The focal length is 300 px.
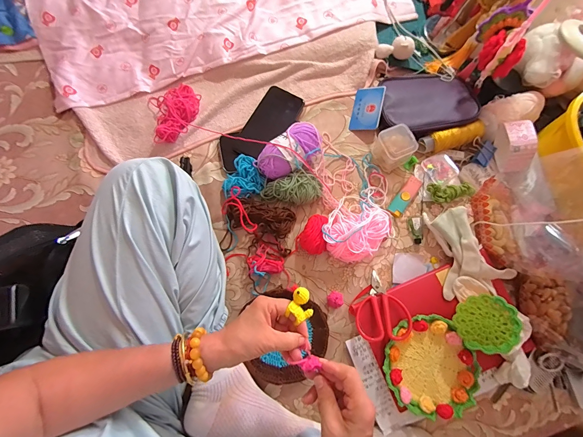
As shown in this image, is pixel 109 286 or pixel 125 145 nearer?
pixel 109 286

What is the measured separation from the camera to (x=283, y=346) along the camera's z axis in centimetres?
36.0

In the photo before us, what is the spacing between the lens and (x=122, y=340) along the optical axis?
1.216ft

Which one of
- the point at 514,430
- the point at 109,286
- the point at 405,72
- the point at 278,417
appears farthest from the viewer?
the point at 405,72

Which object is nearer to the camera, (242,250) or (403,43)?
(242,250)

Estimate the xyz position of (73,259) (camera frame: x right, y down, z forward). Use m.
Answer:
(-0.287, 0.054, 0.390)

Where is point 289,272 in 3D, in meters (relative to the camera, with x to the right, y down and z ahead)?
(-0.004, 0.094, 0.512)

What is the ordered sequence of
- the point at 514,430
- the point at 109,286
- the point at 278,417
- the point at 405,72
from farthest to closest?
the point at 405,72, the point at 514,430, the point at 278,417, the point at 109,286

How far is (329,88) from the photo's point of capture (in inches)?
23.32

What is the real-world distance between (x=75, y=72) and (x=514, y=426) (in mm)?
1000

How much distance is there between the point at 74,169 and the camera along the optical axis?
1.726ft

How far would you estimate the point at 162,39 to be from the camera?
57.0cm

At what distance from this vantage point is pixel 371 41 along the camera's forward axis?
580 mm

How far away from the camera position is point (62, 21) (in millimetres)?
576

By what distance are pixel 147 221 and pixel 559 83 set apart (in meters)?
0.729

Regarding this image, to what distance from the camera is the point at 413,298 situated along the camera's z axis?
49.5cm

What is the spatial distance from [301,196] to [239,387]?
0.314 meters

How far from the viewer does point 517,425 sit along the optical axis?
0.499 meters

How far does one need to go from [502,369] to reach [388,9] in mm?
709

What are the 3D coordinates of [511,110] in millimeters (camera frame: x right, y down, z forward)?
(395, -194, 533)

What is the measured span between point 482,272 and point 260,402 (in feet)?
1.334

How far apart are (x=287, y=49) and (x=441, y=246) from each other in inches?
18.64

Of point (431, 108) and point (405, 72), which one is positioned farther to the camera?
point (405, 72)
